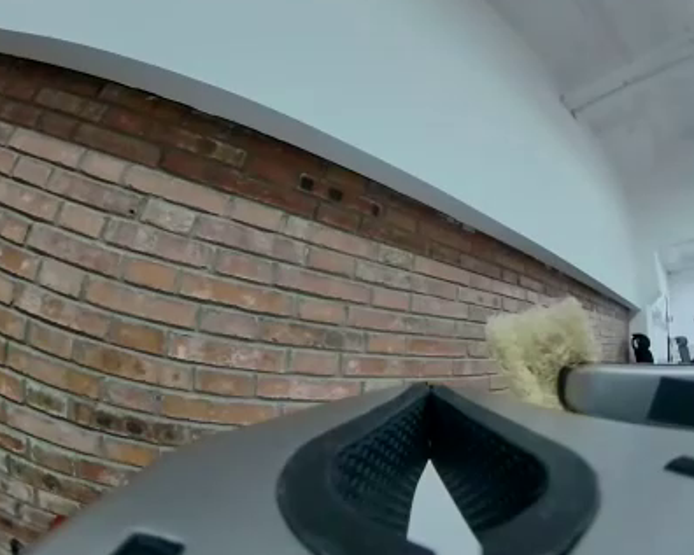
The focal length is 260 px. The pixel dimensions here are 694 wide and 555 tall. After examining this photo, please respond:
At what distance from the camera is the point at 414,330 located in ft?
2.393

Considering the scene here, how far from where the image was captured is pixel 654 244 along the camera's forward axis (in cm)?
172.3

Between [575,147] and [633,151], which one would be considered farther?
[633,151]

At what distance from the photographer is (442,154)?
67.2cm

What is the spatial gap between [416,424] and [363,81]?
29.51 inches

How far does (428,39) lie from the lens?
2.400 ft

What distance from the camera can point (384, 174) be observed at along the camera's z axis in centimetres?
63.9

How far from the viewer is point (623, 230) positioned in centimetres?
162.1

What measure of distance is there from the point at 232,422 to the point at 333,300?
349 millimetres

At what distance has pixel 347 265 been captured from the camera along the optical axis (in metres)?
0.679

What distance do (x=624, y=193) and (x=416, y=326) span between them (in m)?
3.492

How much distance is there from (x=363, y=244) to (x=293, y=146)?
1.028 feet

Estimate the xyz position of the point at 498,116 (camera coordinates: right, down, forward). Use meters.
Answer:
(0.586, -0.670, 0.848)

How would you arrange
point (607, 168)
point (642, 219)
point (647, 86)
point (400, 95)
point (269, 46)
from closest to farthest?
point (269, 46) → point (400, 95) → point (647, 86) → point (607, 168) → point (642, 219)

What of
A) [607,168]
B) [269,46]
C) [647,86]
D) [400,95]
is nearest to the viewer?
[269,46]

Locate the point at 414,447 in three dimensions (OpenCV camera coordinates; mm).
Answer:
(23, 67, 94)

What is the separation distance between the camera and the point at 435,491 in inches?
17.12

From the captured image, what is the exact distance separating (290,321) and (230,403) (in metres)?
0.214

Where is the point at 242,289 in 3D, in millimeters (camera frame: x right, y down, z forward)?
(-222, 27, 580)

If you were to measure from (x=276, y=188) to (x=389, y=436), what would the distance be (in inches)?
25.07

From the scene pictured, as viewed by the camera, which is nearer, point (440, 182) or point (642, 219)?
point (440, 182)

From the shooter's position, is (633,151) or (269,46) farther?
(633,151)

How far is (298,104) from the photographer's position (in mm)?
518
